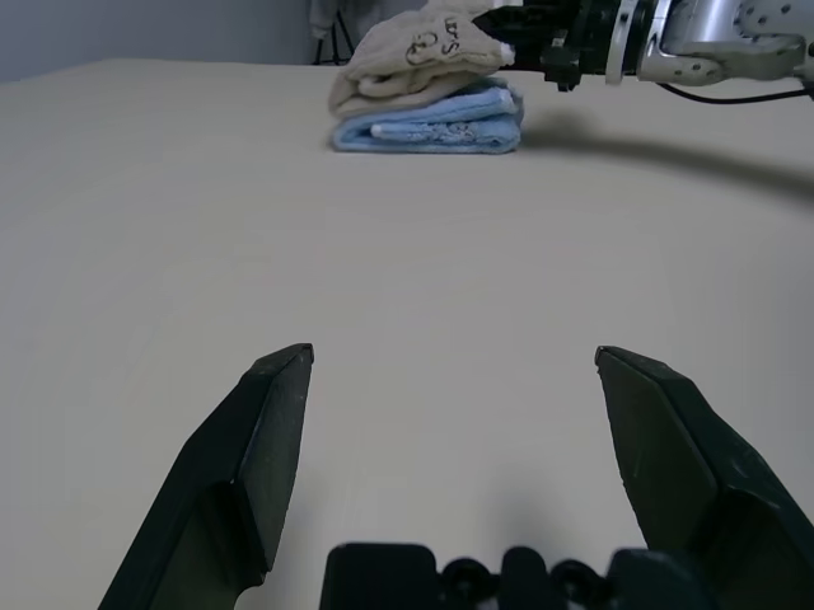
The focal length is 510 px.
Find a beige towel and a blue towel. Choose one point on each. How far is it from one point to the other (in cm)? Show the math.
Beige towel: at (425, 54), depth ≈ 42.9 cm
Blue towel: at (478, 120), depth ≈ 46.3 cm
Offset across the image ≈ 6.7 cm
Depth offset = 46.3 − 42.9 = 3.4 cm
Total distance = √(offset across the image² + depth offset²) = √(6.7² + 3.4²) = 7.5 cm
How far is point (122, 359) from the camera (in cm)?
26.1
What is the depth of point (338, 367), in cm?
25.0
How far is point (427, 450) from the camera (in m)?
0.206
